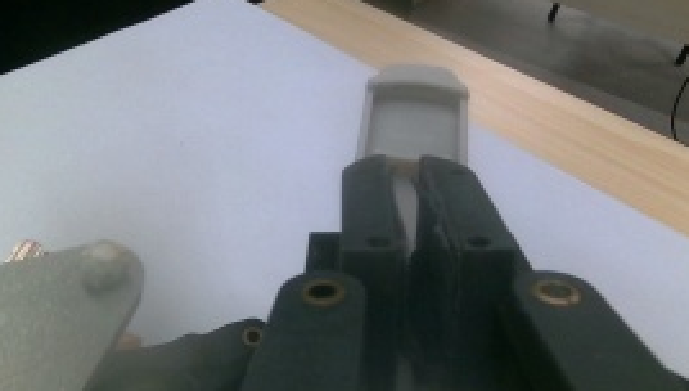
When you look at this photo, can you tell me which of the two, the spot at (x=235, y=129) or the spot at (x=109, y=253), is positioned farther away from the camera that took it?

spot at (x=235, y=129)

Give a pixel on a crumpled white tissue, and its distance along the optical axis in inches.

Not found

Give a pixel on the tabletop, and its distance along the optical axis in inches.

(x=132, y=119), 13.3 in

